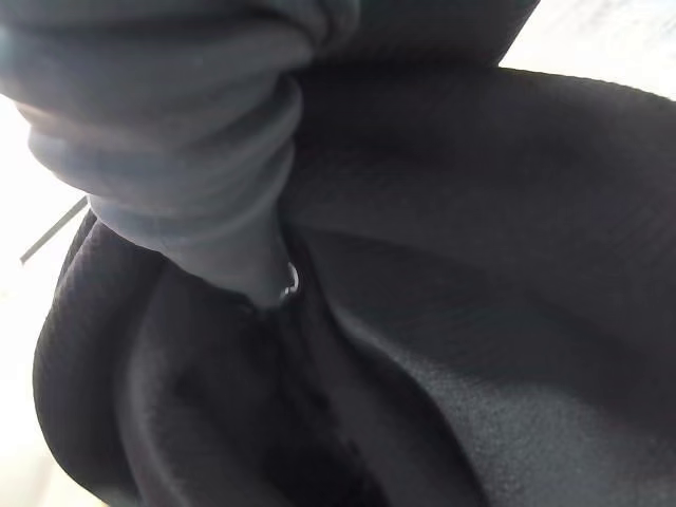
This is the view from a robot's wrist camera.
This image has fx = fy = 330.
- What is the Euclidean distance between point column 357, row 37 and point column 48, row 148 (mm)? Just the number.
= 57
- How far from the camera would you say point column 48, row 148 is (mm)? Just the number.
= 51
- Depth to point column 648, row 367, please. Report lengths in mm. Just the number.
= 59
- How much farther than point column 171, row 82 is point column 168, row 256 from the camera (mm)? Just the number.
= 25
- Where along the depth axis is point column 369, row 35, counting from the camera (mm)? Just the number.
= 64
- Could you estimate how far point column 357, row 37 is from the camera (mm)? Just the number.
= 64
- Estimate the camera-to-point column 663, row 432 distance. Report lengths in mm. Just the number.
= 56
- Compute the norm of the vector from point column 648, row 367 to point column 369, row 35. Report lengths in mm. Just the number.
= 79
